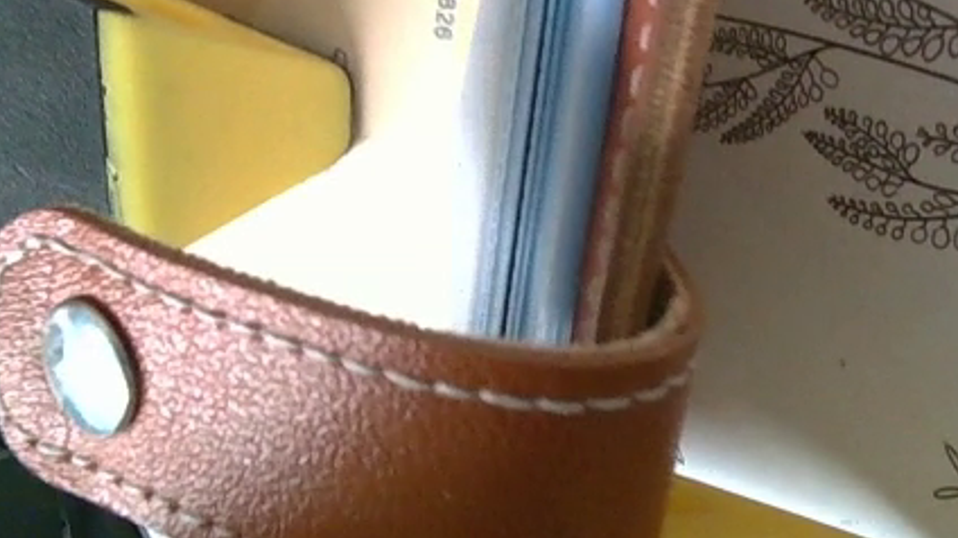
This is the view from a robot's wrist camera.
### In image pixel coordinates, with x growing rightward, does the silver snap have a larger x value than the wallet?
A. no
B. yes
A

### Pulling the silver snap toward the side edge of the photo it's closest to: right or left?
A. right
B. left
B

